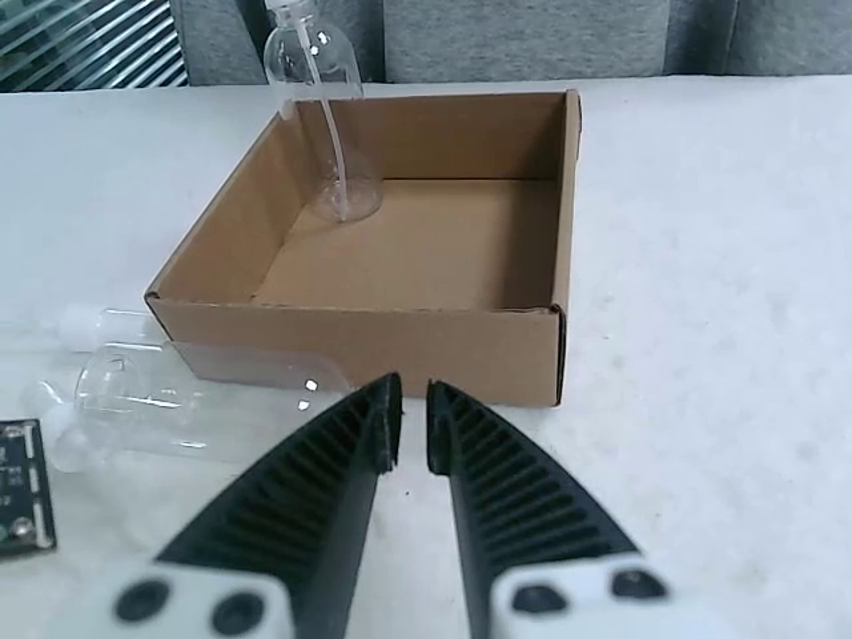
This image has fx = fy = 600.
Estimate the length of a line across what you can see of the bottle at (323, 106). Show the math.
True size ~ 4.8 cm
Edges: (283, 117), (363, 97)
Size in pixels = sqrt((363 - 283)**2 + (117 - 97)**2) = 82 px
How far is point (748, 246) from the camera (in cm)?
32.1
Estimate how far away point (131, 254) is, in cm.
35.8
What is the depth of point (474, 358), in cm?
23.1
